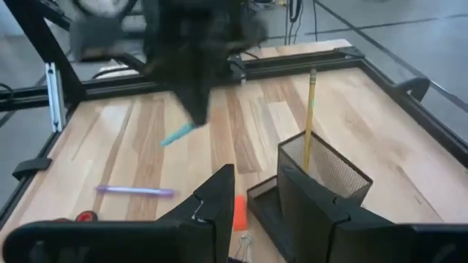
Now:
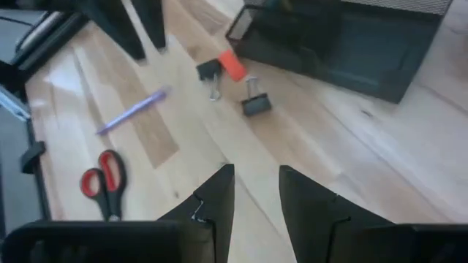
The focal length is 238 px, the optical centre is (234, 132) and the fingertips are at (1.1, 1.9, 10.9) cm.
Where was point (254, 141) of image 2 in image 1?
out of view
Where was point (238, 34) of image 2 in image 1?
[256, 192]
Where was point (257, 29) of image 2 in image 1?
[276, 194]
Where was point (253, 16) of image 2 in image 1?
[277, 183]
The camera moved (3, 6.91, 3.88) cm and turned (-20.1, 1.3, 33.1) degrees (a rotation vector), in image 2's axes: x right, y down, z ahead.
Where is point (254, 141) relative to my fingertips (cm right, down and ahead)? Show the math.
Same point in image 1: out of view, so can't triangulate
Depth by eye ≈ 27.6 cm
Right of the camera = (x - centre x) · depth / focal length = (254 - 234) · 27.6 / 238 = 2.3 cm
Down from the camera = (y - centre y) · depth / focal length = (141 - 132) · 27.6 / 238 = 1.0 cm
From the fingertips = (right, down, depth) - fingertips = (2.3, 1.0, 27.6) - (1.1, 1.9, 10.9) = (1.2, -0.9, 16.7) cm
Between the fingers? no
